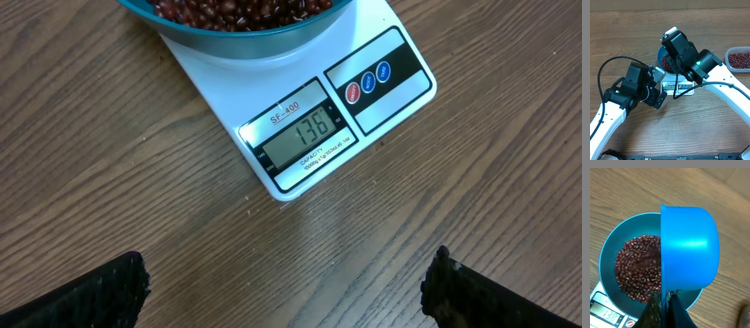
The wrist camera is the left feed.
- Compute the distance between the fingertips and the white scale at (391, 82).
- 172 millimetres.
